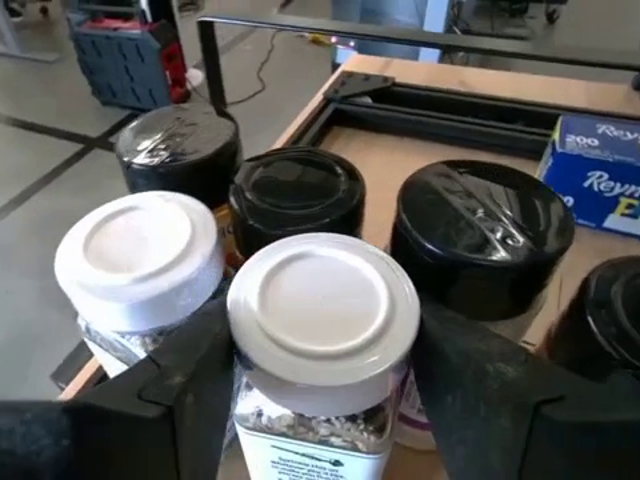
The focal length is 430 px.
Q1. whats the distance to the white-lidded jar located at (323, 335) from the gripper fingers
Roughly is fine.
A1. approx 2cm

